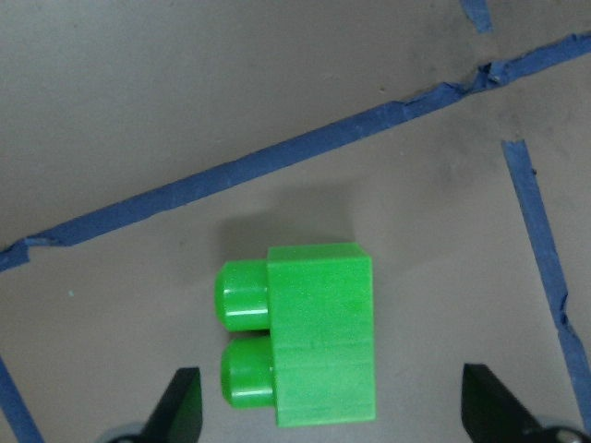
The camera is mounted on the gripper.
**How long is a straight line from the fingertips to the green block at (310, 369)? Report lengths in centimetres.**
roughly 0.9 centimetres

